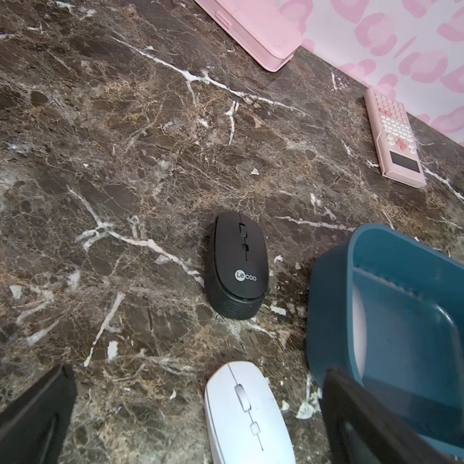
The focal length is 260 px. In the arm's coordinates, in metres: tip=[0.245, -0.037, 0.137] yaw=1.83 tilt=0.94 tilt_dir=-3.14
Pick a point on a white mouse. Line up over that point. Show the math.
White mouse: pixel (247, 429)
Where the gripper would land: (142, 368)
Offset right in the picture: about 0.074 m
Offset up in the picture: about -0.037 m
Picture right, in the arm's axes = (cos(yaw), sin(yaw)) = (cos(1.83), sin(1.83)) = (-0.256, 0.967)
Picture up, in the arm's axes = (-sin(yaw), cos(yaw)) = (-0.967, -0.256)
Move = offset right * picture right + offset up * picture up = 0.074 * (-0.256, 0.967) + (-0.037) * (-0.967, -0.256) = (0.017, 0.081) m
Target = tip + move = (0.245, -0.037) + (0.017, 0.081) = (0.262, 0.044) m
Length of the move = sqrt(0.017^2 + 0.081^2) = 0.083 m
Already lined up (within 0.02 m)? 0.083 >= 0.02, so no
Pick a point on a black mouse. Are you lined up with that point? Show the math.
Black mouse: pixel (236, 266)
Where the gripper would land: (142, 368)
Offset right in the picture: about 0.069 m
Offset up in the picture: about 0.075 m
Picture right, in the arm's axes = (cos(yaw), sin(yaw)) = (cos(1.83), sin(1.83)) = (-0.256, 0.967)
Picture up, in the arm's axes = (-sin(yaw), cos(yaw)) = (-0.967, -0.256)
Move = offset right * picture right + offset up * picture up = 0.069 * (-0.256, 0.967) + 0.075 * (-0.967, -0.256) = (-0.090, 0.048) m
Target = tip + move = (0.245, -0.037) + (-0.090, 0.048) = (0.155, 0.011) m
Length of the move = sqrt((-0.090)^2 + 0.048^2) = 0.102 m
Lined up (within 0.02 m)? 0.102 >= 0.02, so no
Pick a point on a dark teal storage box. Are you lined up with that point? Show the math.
Dark teal storage box: pixel (453, 371)
Where the gripper would land: (142, 368)
Offset right in the picture: about 0.359 m
Offset up in the picture: about -0.006 m
Picture right, in the arm's axes = (cos(yaw), sin(yaw)) = (cos(1.83), sin(1.83)) = (-0.256, 0.967)
Picture up, in the arm's axes = (-sin(yaw), cos(yaw)) = (-0.967, -0.256)
Move = offset right * picture right + offset up * picture up = 0.359 * (-0.256, 0.967) + (-0.006) * (-0.967, -0.256) = (-0.086, 0.349) m
Target = tip + move = (0.245, -0.037) + (-0.086, 0.349) = (0.159, 0.312) m
Length of the move = sqrt((-0.086)^2 + 0.349^2) = 0.359 m
Lined up (within 0.02 m)? 0.359 >= 0.02, so no
